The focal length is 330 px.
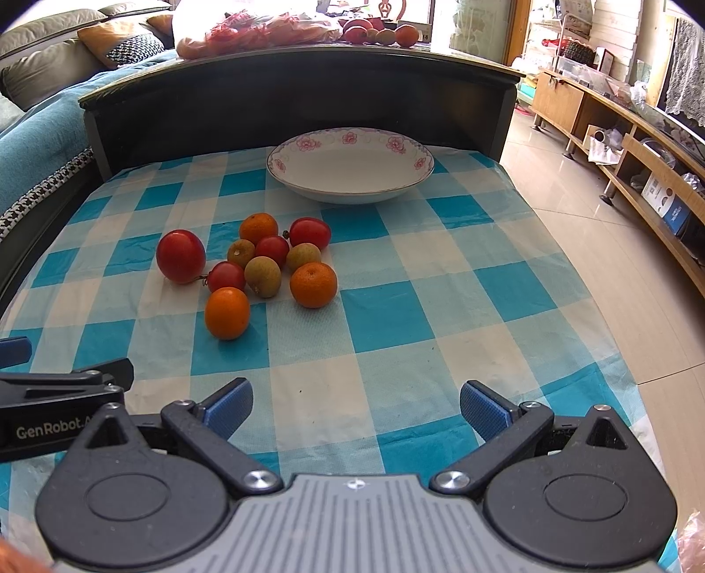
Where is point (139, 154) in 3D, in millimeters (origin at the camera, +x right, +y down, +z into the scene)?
(-334, -235, 388)

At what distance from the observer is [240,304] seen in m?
0.207

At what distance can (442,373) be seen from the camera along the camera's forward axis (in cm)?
20.0

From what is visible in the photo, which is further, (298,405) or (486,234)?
(486,234)

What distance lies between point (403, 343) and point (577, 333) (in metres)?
0.140

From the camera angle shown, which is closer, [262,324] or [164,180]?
[262,324]

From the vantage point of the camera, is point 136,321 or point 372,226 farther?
point 372,226

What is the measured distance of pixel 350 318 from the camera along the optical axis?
0.230 meters

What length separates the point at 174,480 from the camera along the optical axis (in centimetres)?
4.9

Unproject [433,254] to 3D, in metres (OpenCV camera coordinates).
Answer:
(0.067, -0.045, 0.274)

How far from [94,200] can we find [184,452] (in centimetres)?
45.6

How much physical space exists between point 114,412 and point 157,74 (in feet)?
1.447

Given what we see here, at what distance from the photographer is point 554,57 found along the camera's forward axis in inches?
44.33

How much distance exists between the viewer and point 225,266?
0.232 m

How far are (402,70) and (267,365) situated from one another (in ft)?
1.245

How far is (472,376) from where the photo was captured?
0.197 metres

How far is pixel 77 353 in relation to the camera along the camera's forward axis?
19.1cm

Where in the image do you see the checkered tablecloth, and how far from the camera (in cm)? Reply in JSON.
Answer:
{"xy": [397, 318], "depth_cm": 23.0}
